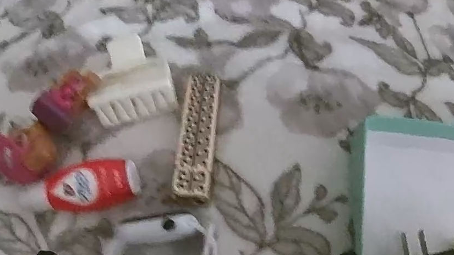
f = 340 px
Determine whether the red bottle at (91, 186) is wider than 40 millimetres.

No

Tell me how wide the white comb at (136, 89) is. A rough figure will do.

43 millimetres

Depth of the white comb at (136, 89) from the viewer? A rough figure will do.

191 millimetres

Say the depth of the red bottle at (91, 186). A rough figure will do.

180 millimetres

What distance separates the white comb at (136, 89) from the red bottle at (91, 186)? A rough figure will do.

61 millimetres

